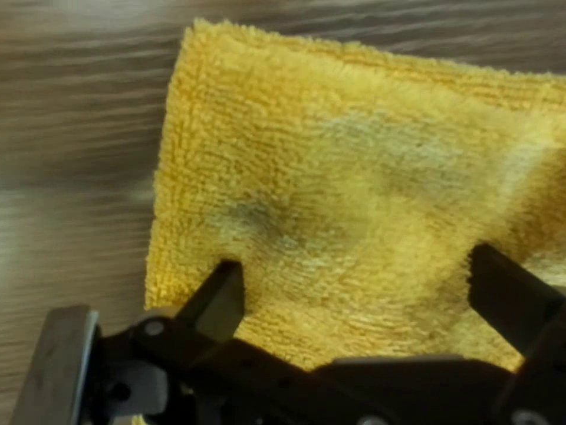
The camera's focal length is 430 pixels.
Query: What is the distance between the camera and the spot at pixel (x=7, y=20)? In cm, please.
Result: 12.5
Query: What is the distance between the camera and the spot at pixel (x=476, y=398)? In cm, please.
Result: 8.1
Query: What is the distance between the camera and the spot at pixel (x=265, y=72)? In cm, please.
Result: 12.2
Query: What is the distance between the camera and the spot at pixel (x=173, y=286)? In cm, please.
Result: 14.8
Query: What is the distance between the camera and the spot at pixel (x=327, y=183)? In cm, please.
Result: 13.2
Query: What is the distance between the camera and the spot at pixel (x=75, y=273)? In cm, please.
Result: 15.3
